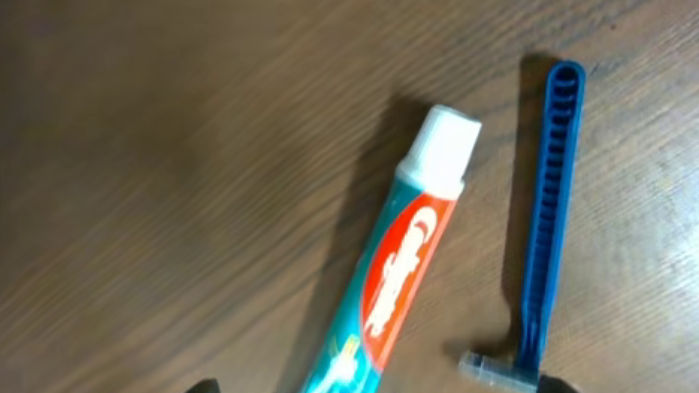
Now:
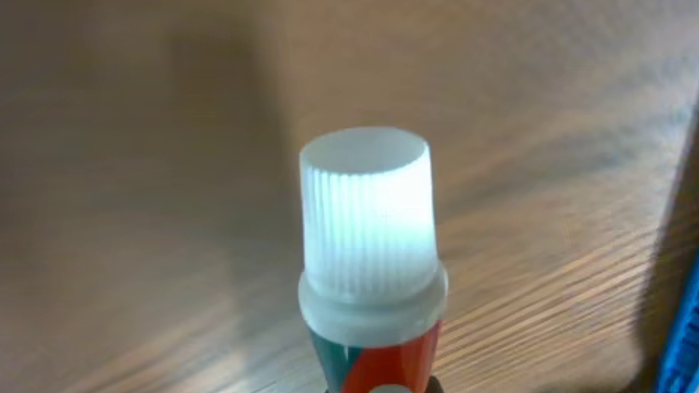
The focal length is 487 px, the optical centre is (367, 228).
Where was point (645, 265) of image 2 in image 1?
[504, 238]
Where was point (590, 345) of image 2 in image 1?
[475, 303]
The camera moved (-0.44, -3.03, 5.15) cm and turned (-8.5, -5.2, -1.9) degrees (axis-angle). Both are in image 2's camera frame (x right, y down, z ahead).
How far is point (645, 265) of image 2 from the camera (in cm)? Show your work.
Same point in image 1: (504, 238)
Lens distortion: small
Corrected for the turn = (504, 238) rotated by (8.5, 5.2, 1.9) degrees = (555, 170)
Shift in y = 170 - 265 = -95 px
Pixels from centre = 170 - 228 = -58 px
Depth = (focal length · move down - pixels from centre · move ahead) / shift = (487 · (-3.03) - (-58) · 5.15) / (-95) = (-1475.61 - (-298.7)) / (-95) = -1176.91 / (-95) = 12.4 cm
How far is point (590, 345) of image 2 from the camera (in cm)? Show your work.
Same point in image 1: (475, 303)
Lens distortion: small
Corrected for the turn = (475, 303) rotated by (8.5, 5.2, 1.9) degrees = (519, 235)
Shift in y = 235 - 345 = -110 px
Pixels from centre = 235 - 228 = 7 px
Depth = (focal length · move down - pixels from centre · move ahead) / shift = (487 · (-3.03) - 7 · 5.15) / (-110) = (-1475.61 - 36.05) / (-110) = -1511.66 / (-110) = 13.7 cm
